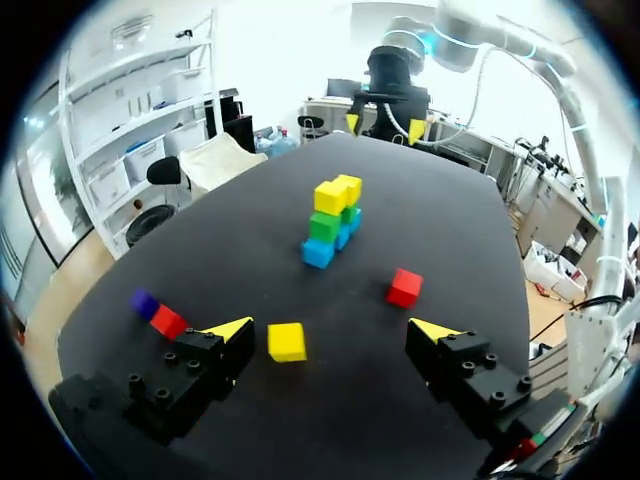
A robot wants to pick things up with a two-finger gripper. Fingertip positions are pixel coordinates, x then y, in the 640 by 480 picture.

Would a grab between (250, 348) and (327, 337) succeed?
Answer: Yes

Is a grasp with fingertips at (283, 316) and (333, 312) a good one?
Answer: No

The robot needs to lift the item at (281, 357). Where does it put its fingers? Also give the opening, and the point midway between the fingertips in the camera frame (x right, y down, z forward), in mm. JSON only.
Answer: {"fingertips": [[262, 347], [315, 344]], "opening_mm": 55, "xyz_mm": [-42, 103, 192]}

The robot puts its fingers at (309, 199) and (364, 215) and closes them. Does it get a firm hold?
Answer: Yes

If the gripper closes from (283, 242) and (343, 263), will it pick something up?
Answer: No

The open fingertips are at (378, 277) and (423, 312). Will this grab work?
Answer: Yes

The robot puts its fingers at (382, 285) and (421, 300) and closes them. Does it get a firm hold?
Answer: Yes

